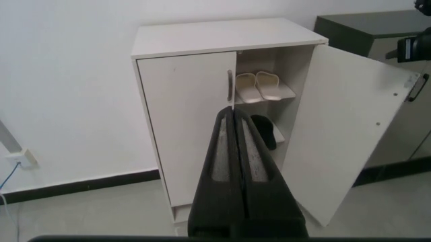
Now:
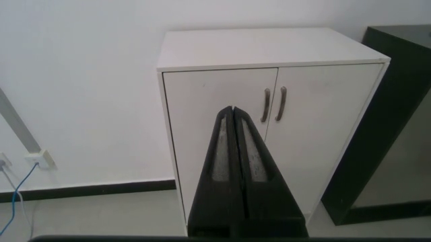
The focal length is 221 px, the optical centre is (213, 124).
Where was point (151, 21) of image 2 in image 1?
[123, 18]
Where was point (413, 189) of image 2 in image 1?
[368, 157]
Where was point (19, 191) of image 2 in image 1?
[2, 194]
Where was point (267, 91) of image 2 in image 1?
[229, 72]
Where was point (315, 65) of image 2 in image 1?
[267, 47]
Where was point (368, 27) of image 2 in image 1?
[318, 17]
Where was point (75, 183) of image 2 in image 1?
[60, 181]
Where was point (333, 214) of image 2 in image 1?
hidden
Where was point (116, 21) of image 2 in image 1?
[90, 19]
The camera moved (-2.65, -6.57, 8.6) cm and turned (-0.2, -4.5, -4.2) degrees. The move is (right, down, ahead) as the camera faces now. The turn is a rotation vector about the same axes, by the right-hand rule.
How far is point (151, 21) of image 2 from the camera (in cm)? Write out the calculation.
Same point in image 1: (123, 18)
Lens distortion: small
With the camera's turn undone = (123, 18) rotated by (0.2, 4.5, 4.2) degrees = (150, 14)
Shift in y = 14 - 21 = -7 px, too small to triangulate
Depth by eye ≈ 71.6 cm
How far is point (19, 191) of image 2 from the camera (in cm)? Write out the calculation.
Same point in image 1: (2, 194)
Lens distortion: small
With the camera's turn undone = (2, 194) rotated by (0.2, 4.5, 4.2) degrees = (29, 174)
Shift in y = 174 - 191 = -17 px
Pixels from centre = 174 - 124 = 50 px
Depth = (focal length * move down - pixels from centre * move ahead) / shift = (221 * (-6.57) - 50 * 8.6) / (-17) = (-1451.97 - 430) / (-17) = -1881.97 / (-17) = 110.7 cm
